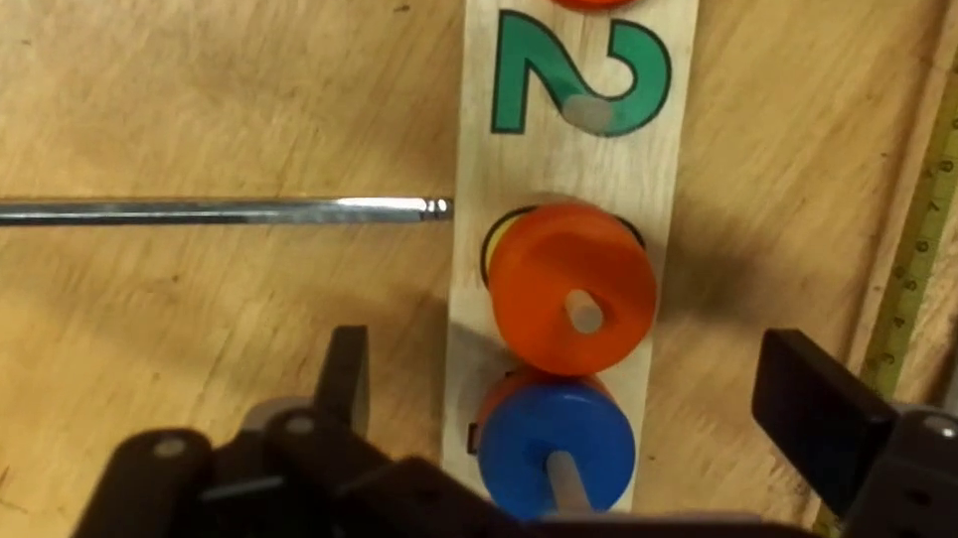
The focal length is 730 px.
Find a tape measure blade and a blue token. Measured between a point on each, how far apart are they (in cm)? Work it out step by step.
Tape measure blade: at (933, 195), depth ≈ 17.4 cm
Blue token: at (534, 438), depth ≈ 17.5 cm
Gap across the image ≈ 11.1 cm
Depth gap = 17.5 - 17.4 = 0.1 cm
Distance = sqrt(gap across the image^2 + depth gap^2) = sqrt(11.1^2 + 0.1^2) = 11.1 cm
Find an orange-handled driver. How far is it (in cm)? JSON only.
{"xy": [138, 213], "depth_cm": 17.9}
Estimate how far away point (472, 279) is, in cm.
18.6
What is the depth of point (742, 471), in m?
0.212
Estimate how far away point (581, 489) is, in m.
0.162
